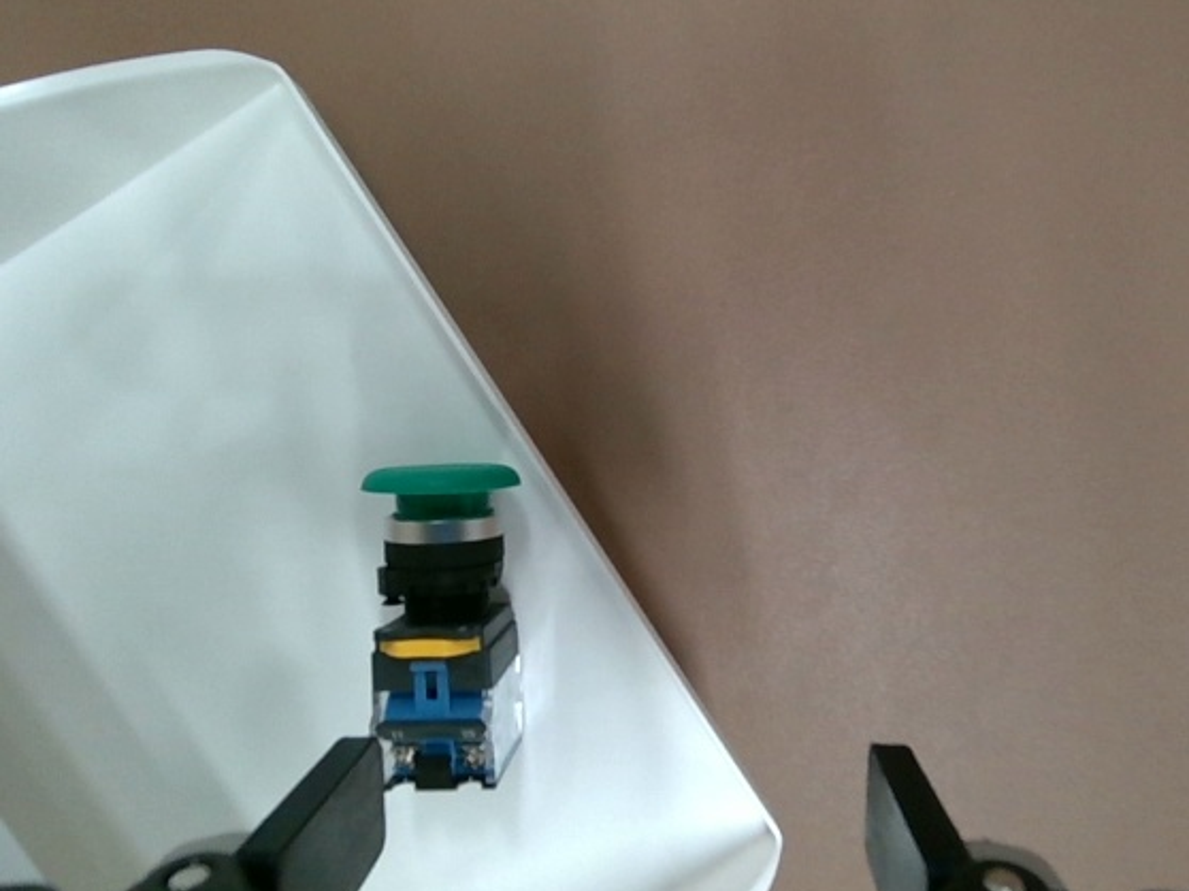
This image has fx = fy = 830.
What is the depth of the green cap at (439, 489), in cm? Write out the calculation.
Real size ≈ 1.4 cm
Endpoints: (439, 464), (441, 518)
Size in the image = √((441 − 439)² + (518 − 464)²) = 54 px
Depth = focal length × real size ÷ size in the image = 830 × 1.4 ÷ 54 = 21.5 cm
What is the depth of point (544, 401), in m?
0.30
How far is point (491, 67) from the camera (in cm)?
29.9
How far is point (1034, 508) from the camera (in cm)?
30.5
